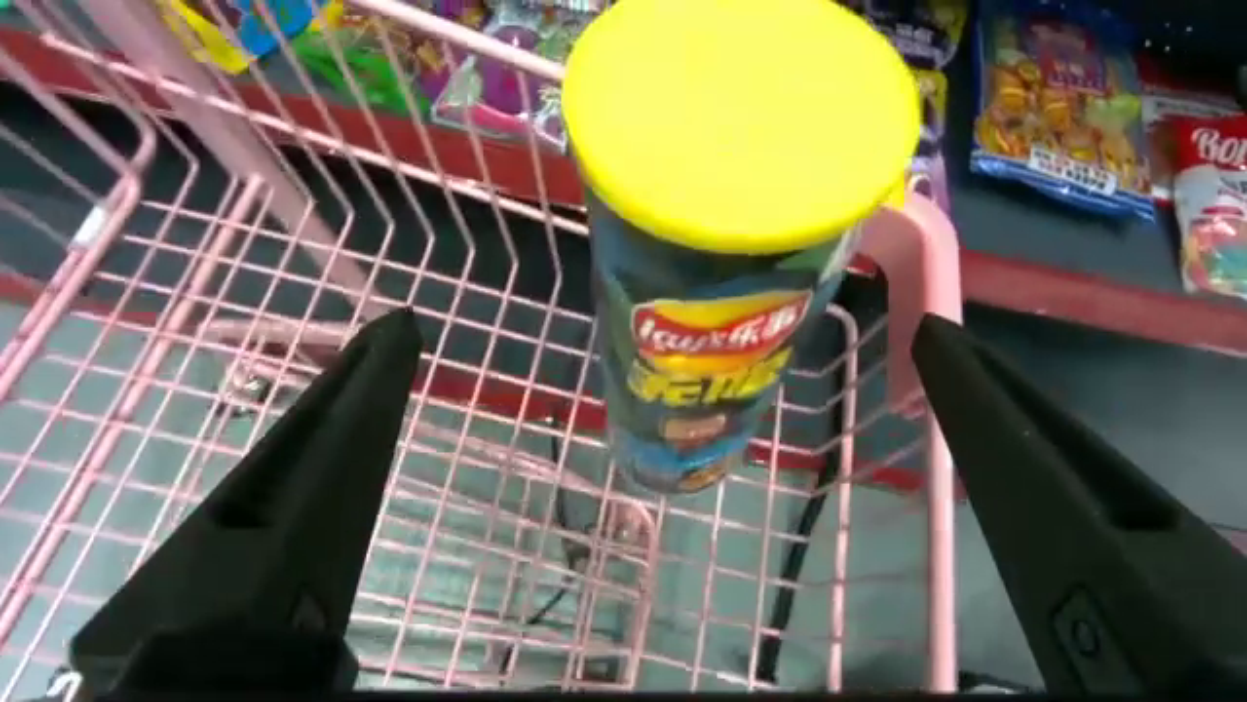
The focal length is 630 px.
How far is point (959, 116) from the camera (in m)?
0.541
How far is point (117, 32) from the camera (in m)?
0.272
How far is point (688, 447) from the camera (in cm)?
21.8
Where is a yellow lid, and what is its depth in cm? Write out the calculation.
Pixel: (743, 116)
Endpoints: (567, 126), (918, 126)
Span in pixels = 918 − 567 = 351 px
Physical span ≈ 6.9 cm
Depth = focal length × physical span ÷ span in pixels = 630 × 6.9 ÷ 351 = 12.4 cm
